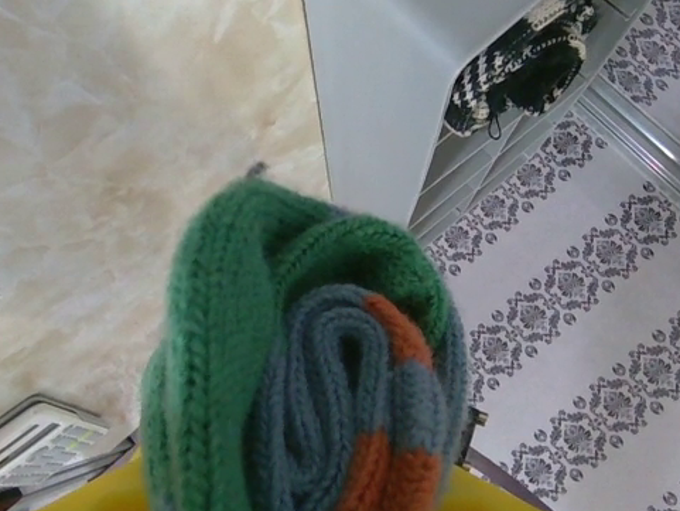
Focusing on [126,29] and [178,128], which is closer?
[126,29]

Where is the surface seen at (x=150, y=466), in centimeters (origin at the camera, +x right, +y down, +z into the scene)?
(-1.9, 2.1, 5.4)

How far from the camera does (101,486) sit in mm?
70

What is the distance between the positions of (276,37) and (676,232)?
2.093ft

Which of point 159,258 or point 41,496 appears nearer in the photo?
point 159,258

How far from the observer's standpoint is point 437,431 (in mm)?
63

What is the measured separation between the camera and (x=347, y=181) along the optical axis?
378 mm

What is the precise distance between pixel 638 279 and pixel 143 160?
0.641m

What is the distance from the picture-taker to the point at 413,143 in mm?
230

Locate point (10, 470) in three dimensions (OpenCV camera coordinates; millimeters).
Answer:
(-244, 160, 385)

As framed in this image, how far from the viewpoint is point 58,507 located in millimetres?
65

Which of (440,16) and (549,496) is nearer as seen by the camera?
(440,16)

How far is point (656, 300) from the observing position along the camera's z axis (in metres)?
0.688

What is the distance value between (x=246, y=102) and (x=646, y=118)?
60.5 centimetres

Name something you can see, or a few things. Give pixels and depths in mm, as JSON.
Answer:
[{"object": "black striped sock", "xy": [519, 57], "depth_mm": 179}]

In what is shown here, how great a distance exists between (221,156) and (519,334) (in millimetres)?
517

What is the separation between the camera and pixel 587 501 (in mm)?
650

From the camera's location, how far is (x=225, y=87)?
0.235 m
